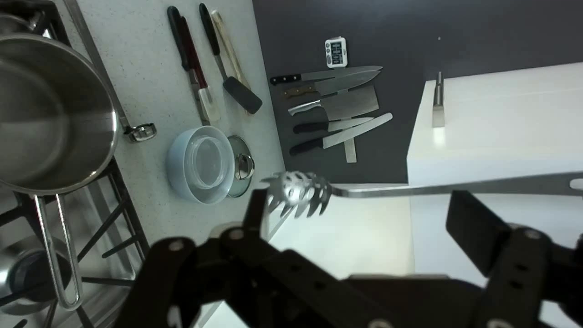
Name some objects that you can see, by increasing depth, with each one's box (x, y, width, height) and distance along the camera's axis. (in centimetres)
1. stainless steel pot: [0, 34, 118, 277], 46.7 cm
2. small metal saucepan: [0, 11, 49, 24], 47.3 cm
3. gas stove: [0, 0, 149, 328], 56.9 cm
4. kitchen knife: [167, 6, 23, 66], 73.9 cm
5. clear plastic bowl: [185, 136, 47, 54], 76.4 cm
6. black spatula: [199, 3, 63, 111], 94.8 cm
7. white digital timer: [325, 36, 23, 32], 103.1 cm
8. kitchen knife: [270, 66, 113, 19], 106.0 cm
9. kitchen knife: [288, 85, 91, 36], 106.3 cm
10. kitchen knife: [283, 71, 97, 27], 107.7 cm
11. kitchen knife: [293, 117, 80, 16], 110.3 cm
12. kitchen knife: [289, 113, 104, 43], 113.5 cm

